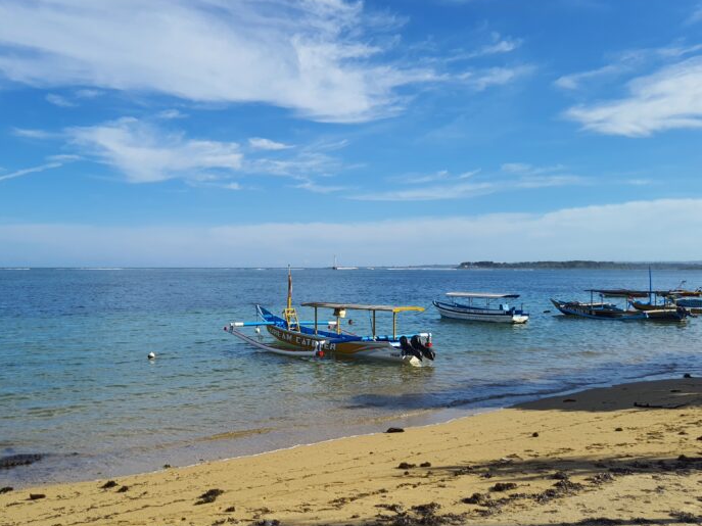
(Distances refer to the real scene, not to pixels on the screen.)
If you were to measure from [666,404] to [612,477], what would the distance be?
8.27 metres

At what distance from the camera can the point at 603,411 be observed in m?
14.9

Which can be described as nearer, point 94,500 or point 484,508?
point 484,508

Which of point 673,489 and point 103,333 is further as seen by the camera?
point 103,333

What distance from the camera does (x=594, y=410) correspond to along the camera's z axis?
15082 millimetres

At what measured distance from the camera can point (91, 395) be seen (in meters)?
17.7

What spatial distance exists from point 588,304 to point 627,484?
149ft

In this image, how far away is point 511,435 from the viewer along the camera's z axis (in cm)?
1227

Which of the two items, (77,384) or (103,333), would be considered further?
(103,333)

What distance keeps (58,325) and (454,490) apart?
123ft

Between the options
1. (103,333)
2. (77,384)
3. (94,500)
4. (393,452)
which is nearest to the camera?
(94,500)

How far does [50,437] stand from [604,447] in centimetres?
1131

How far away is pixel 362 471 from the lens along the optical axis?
9732mm

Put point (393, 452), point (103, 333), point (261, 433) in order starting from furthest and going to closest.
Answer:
point (103, 333) → point (261, 433) → point (393, 452)

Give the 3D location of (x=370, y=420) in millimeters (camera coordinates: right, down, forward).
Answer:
(454, 3945, 15242)

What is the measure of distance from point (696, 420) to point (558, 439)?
326 centimetres

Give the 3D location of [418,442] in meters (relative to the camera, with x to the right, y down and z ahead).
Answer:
(1.29, 3.53, 12.02)

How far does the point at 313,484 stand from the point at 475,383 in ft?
42.5

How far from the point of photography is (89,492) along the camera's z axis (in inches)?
354

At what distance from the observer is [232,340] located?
32.8m

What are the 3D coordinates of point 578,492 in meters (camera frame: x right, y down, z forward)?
(2.67, 2.72, 7.44)

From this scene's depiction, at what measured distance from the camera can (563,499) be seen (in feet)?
23.5

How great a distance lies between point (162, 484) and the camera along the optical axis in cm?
934
